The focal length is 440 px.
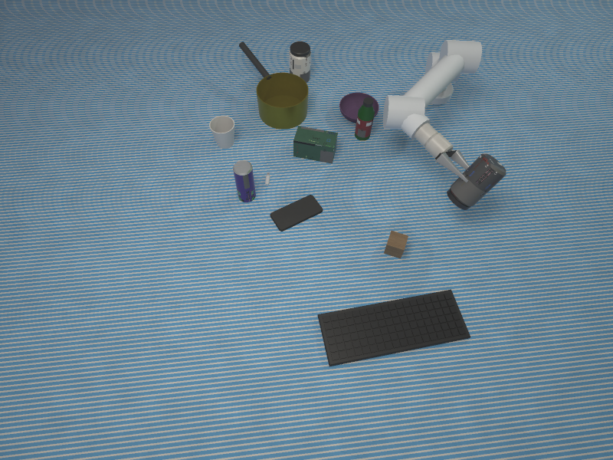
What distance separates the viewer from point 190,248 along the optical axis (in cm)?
120.5

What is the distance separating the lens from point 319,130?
135.0cm

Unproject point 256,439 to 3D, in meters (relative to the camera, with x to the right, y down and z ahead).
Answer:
(-0.110, 0.458, 0.954)

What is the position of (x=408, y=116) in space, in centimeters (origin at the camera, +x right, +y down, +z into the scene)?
(27.2, -30.5, 117.1)

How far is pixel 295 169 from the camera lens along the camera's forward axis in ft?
4.466

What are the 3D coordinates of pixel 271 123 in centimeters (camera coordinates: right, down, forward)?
(-11.5, -35.1, 144.2)

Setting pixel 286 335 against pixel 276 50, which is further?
pixel 276 50

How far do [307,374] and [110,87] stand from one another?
3.960 feet

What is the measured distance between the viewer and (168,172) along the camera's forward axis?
134.6 centimetres

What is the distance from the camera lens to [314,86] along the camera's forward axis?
5.150 ft

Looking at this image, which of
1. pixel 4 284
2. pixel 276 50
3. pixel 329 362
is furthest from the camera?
pixel 276 50

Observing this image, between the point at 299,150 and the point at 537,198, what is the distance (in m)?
0.737

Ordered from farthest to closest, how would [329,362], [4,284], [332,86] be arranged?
[332,86] → [4,284] → [329,362]

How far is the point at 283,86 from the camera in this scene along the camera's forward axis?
1.503 m

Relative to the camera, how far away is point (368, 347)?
1050 millimetres

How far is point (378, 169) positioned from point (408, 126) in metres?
0.218

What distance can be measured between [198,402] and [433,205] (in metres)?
0.837

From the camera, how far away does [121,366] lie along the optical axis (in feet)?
3.384

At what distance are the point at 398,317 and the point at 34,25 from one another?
177.5 centimetres

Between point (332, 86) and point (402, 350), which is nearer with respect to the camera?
point (402, 350)

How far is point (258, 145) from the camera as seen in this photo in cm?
141.3

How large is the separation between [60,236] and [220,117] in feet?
1.891
